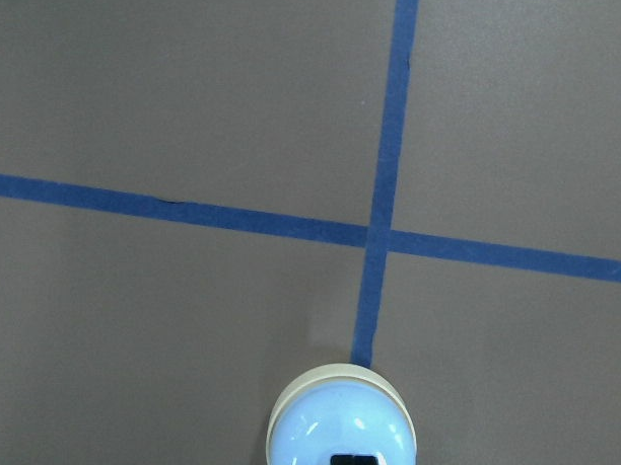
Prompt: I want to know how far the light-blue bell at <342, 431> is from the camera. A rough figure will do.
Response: around 7 inches

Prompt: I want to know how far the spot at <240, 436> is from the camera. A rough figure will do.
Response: around 8 inches

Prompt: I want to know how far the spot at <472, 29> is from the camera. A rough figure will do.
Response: around 8 inches

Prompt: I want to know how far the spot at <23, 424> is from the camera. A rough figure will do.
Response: around 8 inches

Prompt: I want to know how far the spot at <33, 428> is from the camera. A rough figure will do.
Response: around 8 inches

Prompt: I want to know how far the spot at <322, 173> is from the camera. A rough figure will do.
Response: around 8 inches

